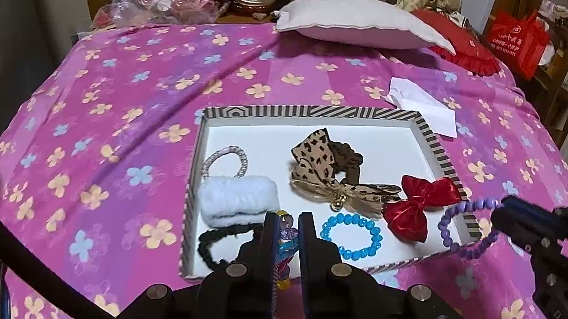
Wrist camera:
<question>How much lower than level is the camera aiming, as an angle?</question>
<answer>50°.</answer>
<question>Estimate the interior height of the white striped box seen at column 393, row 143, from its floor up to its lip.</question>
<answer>3.2 cm.</answer>
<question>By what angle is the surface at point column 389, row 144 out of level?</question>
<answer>1°.</answer>
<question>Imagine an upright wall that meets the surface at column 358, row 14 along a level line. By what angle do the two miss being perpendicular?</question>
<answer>18°.</answer>
